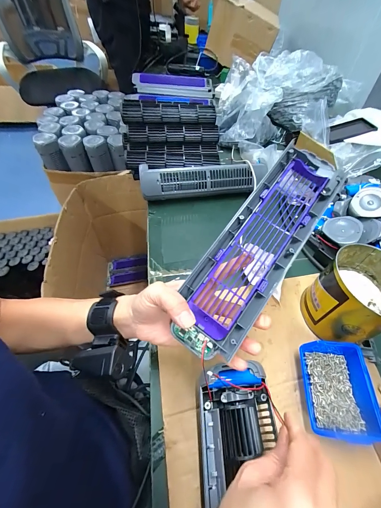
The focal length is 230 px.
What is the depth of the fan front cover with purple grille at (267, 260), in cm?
27.5
